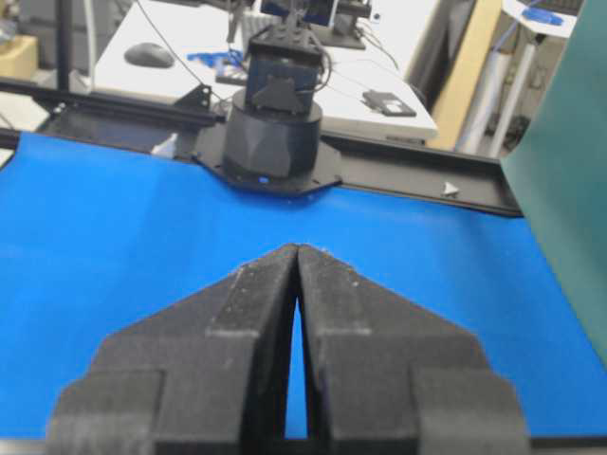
the computer mouse located at 150,56 major axis length (centimeters):
8.0
the computer mouse located at 150,56-the black frame rail located at 417,174 closer to camera:
black frame rail
